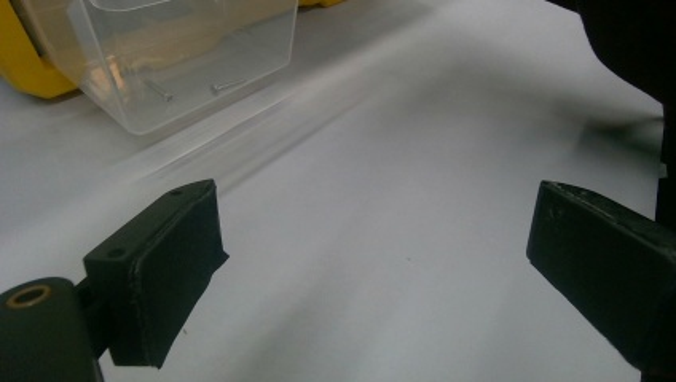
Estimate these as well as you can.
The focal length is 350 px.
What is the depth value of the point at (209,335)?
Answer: 14.2 cm
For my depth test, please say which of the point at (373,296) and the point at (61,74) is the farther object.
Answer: the point at (61,74)
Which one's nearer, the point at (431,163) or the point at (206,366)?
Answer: the point at (206,366)
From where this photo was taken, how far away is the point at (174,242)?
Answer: 6.9 cm
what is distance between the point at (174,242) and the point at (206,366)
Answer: 9.0 cm
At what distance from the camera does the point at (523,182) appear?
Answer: 23.6 cm
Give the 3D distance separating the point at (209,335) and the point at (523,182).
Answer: 21.5 cm
